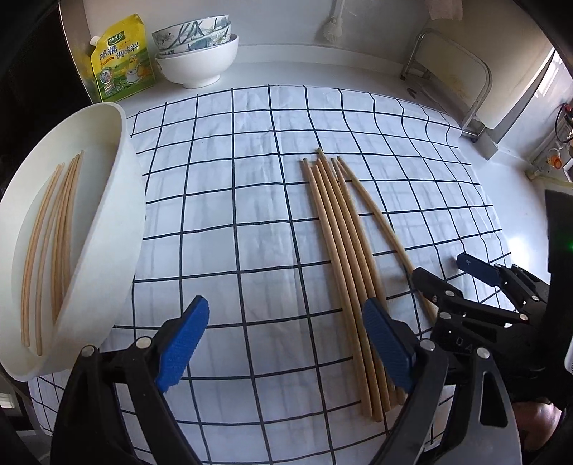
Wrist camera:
Seen from the camera, pixel column 156, row 93 lies at a depth of 269 mm.
The additional distance from the camera to pixel column 329, row 110, beyond pixel column 390, row 303, is 84 mm.
Between pixel column 175, row 227 and pixel column 407, row 137, the nearer to the camera turns out to be pixel column 175, row 227.
The photo places pixel column 345, row 255 at a depth of 167 mm.
